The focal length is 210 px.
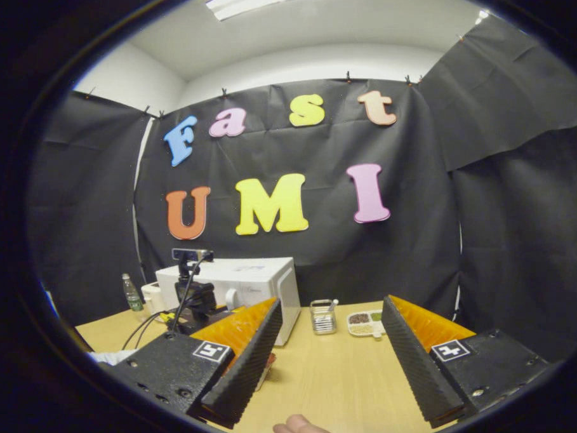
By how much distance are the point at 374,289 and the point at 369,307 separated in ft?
0.56

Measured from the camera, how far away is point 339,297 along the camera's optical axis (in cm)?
86.7

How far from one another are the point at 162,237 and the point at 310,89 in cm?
134.0

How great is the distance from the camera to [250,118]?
107.0 centimetres

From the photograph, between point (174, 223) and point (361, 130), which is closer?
point (361, 130)

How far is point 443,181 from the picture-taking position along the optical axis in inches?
30.22

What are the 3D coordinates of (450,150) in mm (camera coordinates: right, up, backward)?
(762, 383, -701)

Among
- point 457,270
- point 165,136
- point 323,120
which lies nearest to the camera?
point 457,270

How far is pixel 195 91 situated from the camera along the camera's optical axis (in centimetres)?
117.9

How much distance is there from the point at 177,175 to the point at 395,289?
4.550 ft

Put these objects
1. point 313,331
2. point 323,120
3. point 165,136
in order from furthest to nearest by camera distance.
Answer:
point 165,136, point 323,120, point 313,331

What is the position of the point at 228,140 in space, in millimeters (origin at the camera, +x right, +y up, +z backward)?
(-365, 494, -1078)

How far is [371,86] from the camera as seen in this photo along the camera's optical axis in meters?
0.94

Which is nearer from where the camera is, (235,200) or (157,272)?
(157,272)

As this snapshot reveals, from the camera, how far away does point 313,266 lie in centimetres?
90.5

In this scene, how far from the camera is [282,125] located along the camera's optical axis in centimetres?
102.8

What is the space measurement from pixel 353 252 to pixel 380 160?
515 mm

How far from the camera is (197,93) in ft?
3.83

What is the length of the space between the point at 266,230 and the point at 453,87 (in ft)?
4.20

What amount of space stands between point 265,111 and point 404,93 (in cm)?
86.3

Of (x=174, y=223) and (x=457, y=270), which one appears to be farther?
(x=174, y=223)

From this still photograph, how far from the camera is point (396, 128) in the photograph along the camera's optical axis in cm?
86.1

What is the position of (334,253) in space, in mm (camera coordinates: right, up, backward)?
(203, -191, -887)
